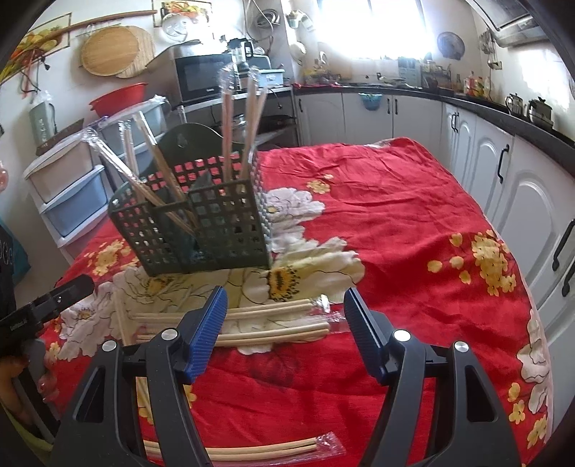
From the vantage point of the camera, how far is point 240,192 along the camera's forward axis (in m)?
0.185

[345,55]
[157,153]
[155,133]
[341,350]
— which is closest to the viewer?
[341,350]

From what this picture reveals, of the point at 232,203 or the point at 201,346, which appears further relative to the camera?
the point at 232,203

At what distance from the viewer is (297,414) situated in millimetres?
118

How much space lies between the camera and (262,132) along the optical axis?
5.206 ft

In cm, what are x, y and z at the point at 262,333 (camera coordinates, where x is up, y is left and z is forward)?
(-8.2, 1.9, 17.3)

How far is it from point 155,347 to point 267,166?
44.7 cm

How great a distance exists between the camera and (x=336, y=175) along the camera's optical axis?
37.9 centimetres

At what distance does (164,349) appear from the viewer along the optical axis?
0.063m

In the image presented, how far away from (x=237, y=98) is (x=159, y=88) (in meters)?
0.473

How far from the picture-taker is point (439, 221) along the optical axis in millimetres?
239

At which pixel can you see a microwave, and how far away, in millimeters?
[201, 75], 852 millimeters

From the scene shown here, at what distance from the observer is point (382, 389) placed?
12.0 centimetres

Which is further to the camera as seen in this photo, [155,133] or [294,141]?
[294,141]

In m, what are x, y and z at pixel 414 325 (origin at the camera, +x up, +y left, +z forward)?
(-0.075, -0.110, 0.153)

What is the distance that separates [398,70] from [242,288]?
7.684 ft

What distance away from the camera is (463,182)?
80.8 cm

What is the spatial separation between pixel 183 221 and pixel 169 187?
58 millimetres
